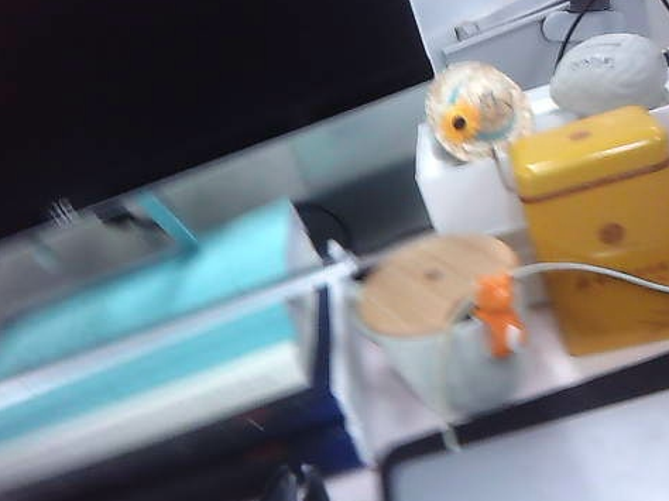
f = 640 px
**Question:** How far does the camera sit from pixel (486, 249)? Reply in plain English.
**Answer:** It's roughly 40.2 cm from the lens.

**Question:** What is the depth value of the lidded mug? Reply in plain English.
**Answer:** Close to 35.7 cm.

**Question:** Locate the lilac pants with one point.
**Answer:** I can't see the lilac pants here.

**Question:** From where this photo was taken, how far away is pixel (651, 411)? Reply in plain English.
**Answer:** It's roughly 31.7 cm from the lens.

